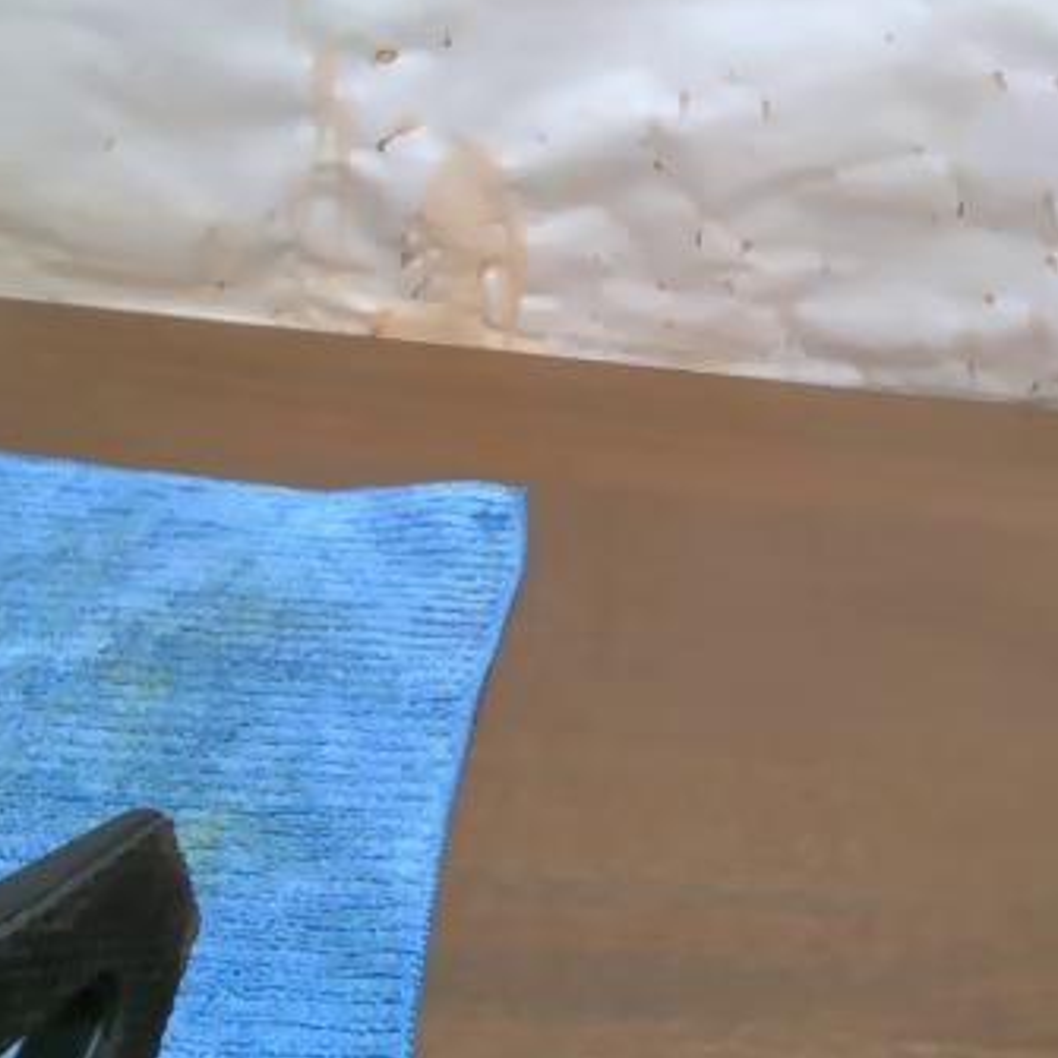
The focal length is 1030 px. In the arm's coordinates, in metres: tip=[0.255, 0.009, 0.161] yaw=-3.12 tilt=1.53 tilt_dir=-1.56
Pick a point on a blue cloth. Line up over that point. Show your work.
Blue cloth: pixel (7, 649)
Spot straight below the gripper: below the picture
Offset right in the picture ≈ -0.216 m
Offset up in the picture ≈ 0.195 m
Picture right, in the arm's axes = (cos(yaw), sin(yaw)) = (cos(-3.12), sin(-3.12)) = (-1.000, -0.022)
Picture up, in the arm's axes = (-sin(yaw), cos(yaw)) = (0.022, -1.000)
Move = offset right × picture right + offset up × picture up = -0.216 × (-1.000, -0.022) + 0.195 × (0.022, -1.000) = (0.220, -0.190) m
New position = tip + move = (0.255, 0.009) + (0.220, -0.190) = (0.475, -0.181) m
Length of the move = √(0.220² + (-0.190)²) = 0.291 m
Lined up to begin with (within 0.02 m)? 0.291 ≥ 0.02, so no
